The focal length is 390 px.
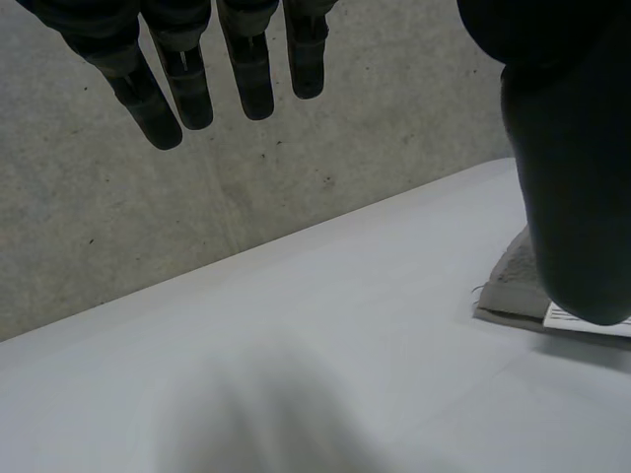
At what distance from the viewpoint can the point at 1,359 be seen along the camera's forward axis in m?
0.495

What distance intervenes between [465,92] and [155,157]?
2.218ft

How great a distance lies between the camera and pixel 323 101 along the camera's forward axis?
730 millimetres

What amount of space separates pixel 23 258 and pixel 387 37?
2.454 ft

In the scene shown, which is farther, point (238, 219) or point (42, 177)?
point (238, 219)

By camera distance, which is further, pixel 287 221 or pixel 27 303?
pixel 287 221

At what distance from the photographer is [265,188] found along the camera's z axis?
0.702 m

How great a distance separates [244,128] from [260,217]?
158 mm

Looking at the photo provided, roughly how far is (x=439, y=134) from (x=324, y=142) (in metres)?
0.282

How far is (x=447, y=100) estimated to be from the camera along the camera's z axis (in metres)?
0.850

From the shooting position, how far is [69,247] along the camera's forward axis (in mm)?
583

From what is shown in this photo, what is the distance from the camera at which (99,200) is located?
1.945 ft

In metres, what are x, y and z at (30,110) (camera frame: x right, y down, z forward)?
(-0.407, -0.183, 0.545)

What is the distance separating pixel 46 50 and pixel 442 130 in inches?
28.74

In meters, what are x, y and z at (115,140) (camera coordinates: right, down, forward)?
(-0.310, -0.154, 0.594)

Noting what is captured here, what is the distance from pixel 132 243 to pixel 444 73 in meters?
0.716

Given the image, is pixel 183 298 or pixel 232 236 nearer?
pixel 183 298

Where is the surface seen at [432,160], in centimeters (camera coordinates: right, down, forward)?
(25.5, -17.6, 85.1)

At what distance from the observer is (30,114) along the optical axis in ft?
1.789

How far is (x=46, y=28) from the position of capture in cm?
54.4

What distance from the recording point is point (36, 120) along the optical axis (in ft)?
1.802
